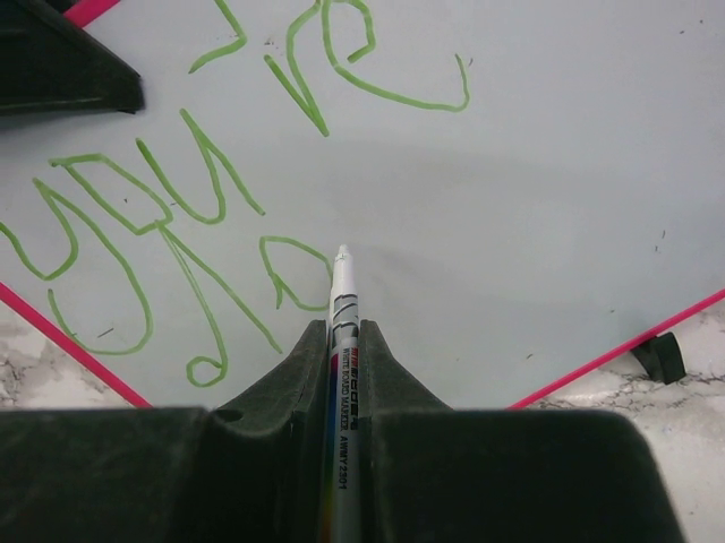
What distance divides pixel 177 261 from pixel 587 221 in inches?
7.75

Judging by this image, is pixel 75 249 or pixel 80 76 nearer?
pixel 80 76

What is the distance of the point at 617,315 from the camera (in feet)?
0.83

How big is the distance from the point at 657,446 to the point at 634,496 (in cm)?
28.9

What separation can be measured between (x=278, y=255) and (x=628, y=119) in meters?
0.17

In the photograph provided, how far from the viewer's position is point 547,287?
0.774 feet

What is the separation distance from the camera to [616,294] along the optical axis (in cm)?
24.6

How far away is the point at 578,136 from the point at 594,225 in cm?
4.9

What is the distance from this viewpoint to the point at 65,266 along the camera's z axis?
18.8 centimetres

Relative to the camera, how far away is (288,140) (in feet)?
0.59

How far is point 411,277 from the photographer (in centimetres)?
21.9

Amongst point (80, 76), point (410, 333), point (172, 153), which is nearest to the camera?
point (80, 76)

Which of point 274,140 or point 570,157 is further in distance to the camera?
point 570,157

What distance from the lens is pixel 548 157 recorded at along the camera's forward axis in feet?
0.67

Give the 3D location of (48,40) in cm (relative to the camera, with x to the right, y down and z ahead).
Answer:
(-10.1, -7.5, 14.0)

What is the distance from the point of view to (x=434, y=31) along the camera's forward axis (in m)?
0.17

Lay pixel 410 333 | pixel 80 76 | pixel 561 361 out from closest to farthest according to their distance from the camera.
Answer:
pixel 80 76 < pixel 410 333 < pixel 561 361

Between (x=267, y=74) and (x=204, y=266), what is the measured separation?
86mm

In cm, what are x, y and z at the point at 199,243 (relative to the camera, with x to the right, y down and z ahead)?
(-7.2, -1.3, 19.4)

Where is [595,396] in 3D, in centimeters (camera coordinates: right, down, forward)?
(14.6, 7.8, 28.0)

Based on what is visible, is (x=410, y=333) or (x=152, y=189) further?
(x=410, y=333)

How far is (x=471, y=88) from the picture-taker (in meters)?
0.18

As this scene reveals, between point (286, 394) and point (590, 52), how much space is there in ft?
0.61
